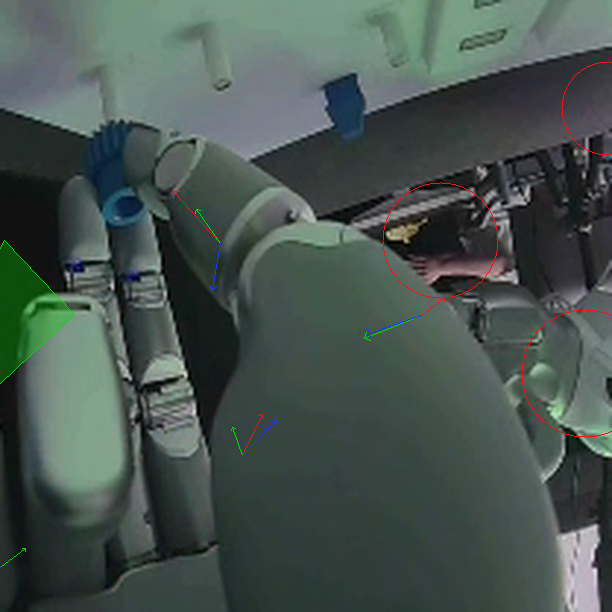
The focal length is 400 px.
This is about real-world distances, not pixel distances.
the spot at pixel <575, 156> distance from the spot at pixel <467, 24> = 753 millimeters.
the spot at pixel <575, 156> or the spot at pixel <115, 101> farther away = The spot at pixel <575, 156>.
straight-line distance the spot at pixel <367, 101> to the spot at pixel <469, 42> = 79 millimeters.
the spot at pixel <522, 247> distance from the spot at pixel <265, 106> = 1320 millimeters.
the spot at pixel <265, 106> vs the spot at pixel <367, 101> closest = The spot at pixel <265, 106>.
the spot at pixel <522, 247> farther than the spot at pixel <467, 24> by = 1119 millimeters.
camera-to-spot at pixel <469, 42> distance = 173 millimeters.
